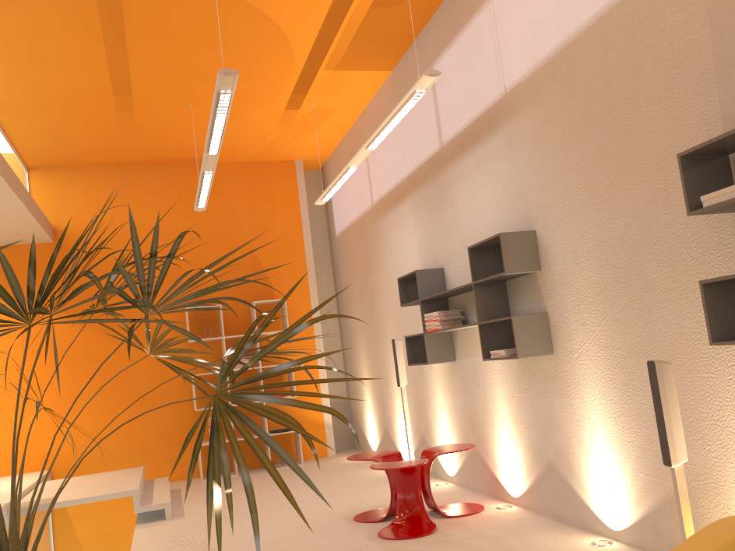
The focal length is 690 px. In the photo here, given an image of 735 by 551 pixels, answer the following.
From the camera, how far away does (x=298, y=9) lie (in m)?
5.27

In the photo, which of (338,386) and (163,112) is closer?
(163,112)

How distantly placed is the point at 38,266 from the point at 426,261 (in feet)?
15.5

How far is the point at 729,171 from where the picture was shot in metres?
2.89

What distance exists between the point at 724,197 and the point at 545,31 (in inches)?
74.9

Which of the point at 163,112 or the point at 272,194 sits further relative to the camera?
the point at 272,194

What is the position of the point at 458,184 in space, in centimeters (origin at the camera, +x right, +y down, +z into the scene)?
(71, -72, 543)

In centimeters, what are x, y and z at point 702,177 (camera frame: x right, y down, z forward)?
(137, -40, 284)

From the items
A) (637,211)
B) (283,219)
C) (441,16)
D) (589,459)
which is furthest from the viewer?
(283,219)

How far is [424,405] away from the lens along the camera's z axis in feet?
21.4

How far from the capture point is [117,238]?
27.3ft

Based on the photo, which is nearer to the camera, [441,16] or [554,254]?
[554,254]

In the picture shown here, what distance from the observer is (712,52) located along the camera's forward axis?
294 centimetres

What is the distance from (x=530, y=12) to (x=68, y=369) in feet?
20.9

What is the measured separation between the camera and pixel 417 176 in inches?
245

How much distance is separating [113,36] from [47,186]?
3.48 m

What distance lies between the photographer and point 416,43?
6009 mm

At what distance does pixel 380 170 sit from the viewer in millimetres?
7193

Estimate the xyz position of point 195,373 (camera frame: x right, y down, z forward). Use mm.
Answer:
(-2089, 1184, 8341)

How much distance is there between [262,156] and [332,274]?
187cm

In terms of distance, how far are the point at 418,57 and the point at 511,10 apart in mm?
1603

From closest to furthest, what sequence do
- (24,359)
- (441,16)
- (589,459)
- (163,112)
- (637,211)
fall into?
(24,359)
(637,211)
(589,459)
(441,16)
(163,112)

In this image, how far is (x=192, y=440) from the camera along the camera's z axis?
821cm
